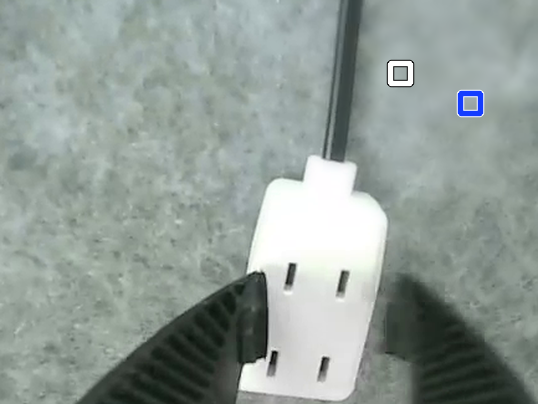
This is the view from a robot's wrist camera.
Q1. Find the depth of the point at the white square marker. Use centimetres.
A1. I'd estimate 13.5 centimeters.

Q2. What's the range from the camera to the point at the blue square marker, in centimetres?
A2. Depth: 13.7 centimeters.

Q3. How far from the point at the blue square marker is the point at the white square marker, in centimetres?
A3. That's roughly 2.0 centimeters.

